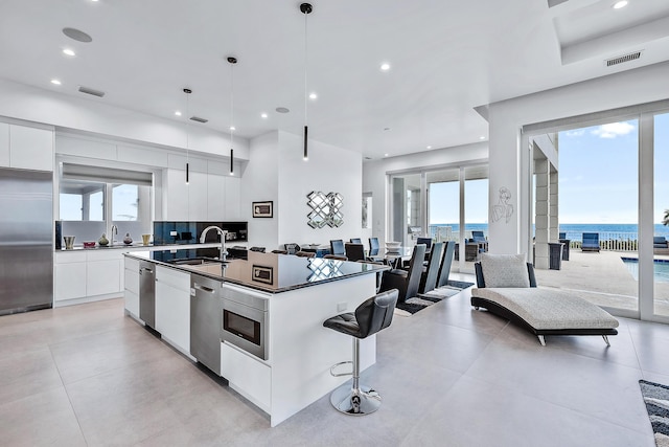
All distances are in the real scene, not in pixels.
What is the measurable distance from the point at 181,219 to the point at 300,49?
458 centimetres

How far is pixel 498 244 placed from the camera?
17.1ft

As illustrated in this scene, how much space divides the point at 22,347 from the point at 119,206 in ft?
11.8

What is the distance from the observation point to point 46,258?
191 inches

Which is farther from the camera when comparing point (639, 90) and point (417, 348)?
point (639, 90)

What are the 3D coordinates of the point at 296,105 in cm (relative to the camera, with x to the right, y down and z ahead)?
(-68, -209, 548)

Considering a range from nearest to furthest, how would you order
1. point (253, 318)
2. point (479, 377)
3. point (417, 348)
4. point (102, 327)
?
point (253, 318), point (479, 377), point (417, 348), point (102, 327)

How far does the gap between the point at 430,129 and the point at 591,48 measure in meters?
3.21

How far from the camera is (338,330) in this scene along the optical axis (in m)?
2.20

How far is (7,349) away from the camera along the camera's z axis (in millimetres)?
3295

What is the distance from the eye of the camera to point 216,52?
3.77 m

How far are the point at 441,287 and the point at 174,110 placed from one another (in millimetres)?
6122

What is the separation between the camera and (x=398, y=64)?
406cm

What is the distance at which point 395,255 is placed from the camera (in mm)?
5738

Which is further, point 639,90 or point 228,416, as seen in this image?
point 639,90

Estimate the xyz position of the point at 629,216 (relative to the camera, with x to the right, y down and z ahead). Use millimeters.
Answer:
(4292, -106, 4496)

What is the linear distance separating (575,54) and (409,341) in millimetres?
4128

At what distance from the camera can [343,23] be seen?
322 centimetres

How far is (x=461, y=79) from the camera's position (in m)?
4.45

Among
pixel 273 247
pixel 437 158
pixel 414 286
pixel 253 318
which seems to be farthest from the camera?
pixel 437 158

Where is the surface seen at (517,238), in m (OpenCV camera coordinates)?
(3.01, 0.24, 5.08)

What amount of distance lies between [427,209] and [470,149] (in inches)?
77.3
